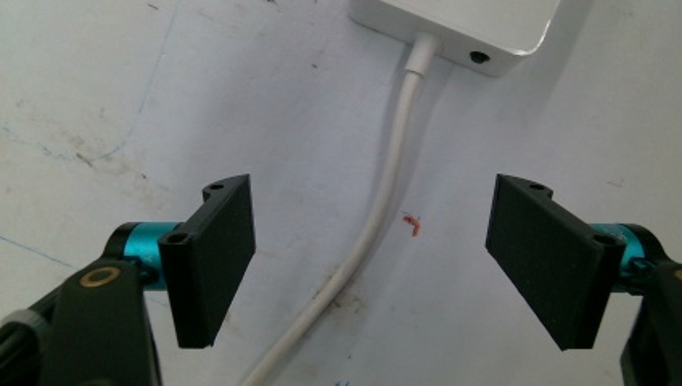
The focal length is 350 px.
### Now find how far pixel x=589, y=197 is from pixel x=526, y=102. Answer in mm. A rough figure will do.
57 millimeters

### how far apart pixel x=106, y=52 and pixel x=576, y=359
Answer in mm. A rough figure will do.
288 millimeters

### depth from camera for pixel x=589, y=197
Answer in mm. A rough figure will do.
173 millimeters

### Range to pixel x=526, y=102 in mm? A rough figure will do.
171 millimeters

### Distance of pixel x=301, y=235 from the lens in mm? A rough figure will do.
179 millimeters

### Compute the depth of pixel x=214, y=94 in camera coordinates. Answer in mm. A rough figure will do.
177 millimeters

